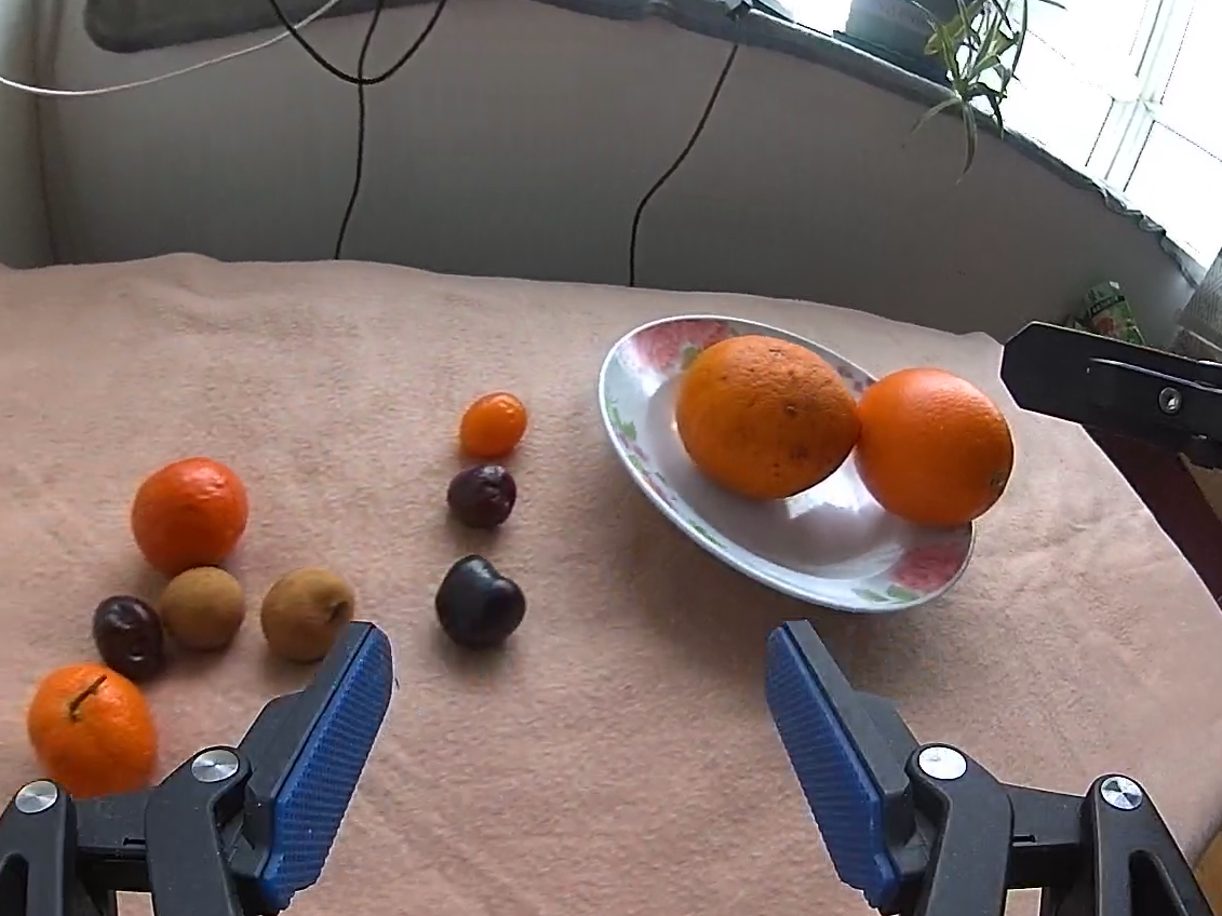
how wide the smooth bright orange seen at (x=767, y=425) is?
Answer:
69 mm
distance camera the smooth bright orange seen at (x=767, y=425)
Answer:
235 mm
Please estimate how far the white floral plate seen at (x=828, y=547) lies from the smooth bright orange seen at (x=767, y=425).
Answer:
61 mm
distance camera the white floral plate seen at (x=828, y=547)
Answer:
255 mm
